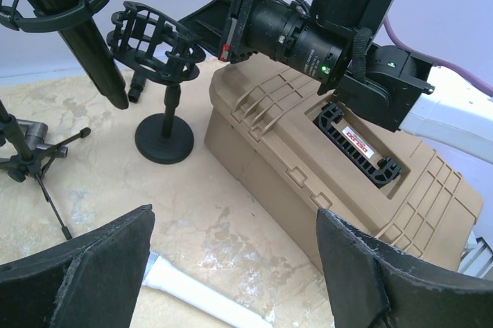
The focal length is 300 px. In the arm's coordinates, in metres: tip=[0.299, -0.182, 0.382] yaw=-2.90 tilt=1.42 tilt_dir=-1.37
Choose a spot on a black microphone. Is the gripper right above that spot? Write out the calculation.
Black microphone: at (82, 37)
Where the gripper would land: (168, 307)
Offset right in the image ≈ -0.133 m
Offset up in the image ≈ 0.183 m
Image right, in the arm's axes = (cos(yaw), sin(yaw)) = (cos(-2.90), sin(-2.90)) = (-0.971, -0.239)
Image up, in the arm's axes = (-sin(yaw), cos(yaw)) = (0.239, -0.971)
Move = offset right × image right + offset up × image up = -0.133 × (-0.971, -0.239) + 0.183 × (0.239, -0.971) = (0.173, -0.146) m
Goal = tip + move = (0.299, -0.182) + (0.173, -0.146) = (0.472, -0.328) m
Distance to move = √(0.173² + (-0.146)²) = 0.226 m
Lined up (within 0.02 m)? 0.226 ≥ 0.02, so no
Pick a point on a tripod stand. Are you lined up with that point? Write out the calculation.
Tripod stand: at (23, 165)
Where the gripper would land: (168, 307)
Offset right in the image ≈ -0.229 m
Offset up in the image ≈ 0.160 m
Image right, in the arm's axes = (cos(yaw), sin(yaw)) = (cos(-2.90), sin(-2.90)) = (-0.971, -0.239)
Image up, in the arm's axes = (-sin(yaw), cos(yaw)) = (0.239, -0.971)
Move = offset right × image right + offset up × image up = -0.229 × (-0.971, -0.239) + 0.160 × (0.239, -0.971) = (0.261, -0.101) m
Goal = tip + move = (0.299, -0.182) + (0.261, -0.101) = (0.560, -0.283) m
Distance to move = √(0.261² + (-0.101)²) = 0.280 m
Lined up (within 0.02 m)? 0.280 ≥ 0.02, so no
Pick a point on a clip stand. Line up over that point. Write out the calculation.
Clip stand: at (163, 135)
Where the gripper would land: (168, 307)
Offset right in the image ≈ -0.055 m
Offset up in the image ≈ 0.286 m
Image right, in the arm's axes = (cos(yaw), sin(yaw)) = (cos(-2.90), sin(-2.90)) = (-0.971, -0.239)
Image up, in the arm's axes = (-sin(yaw), cos(yaw)) = (0.239, -0.971)
Move = offset right × image right + offset up × image up = -0.055 × (-0.971, -0.239) + 0.286 × (0.239, -0.971) = (0.122, -0.265) m
Goal = tip + move = (0.299, -0.182) + (0.122, -0.265) = (0.421, -0.447) m
Distance to move = √(0.122² + (-0.265)²) = 0.292 m
Lined up already (within 0.02 m)? 0.292 ≥ 0.02, so no
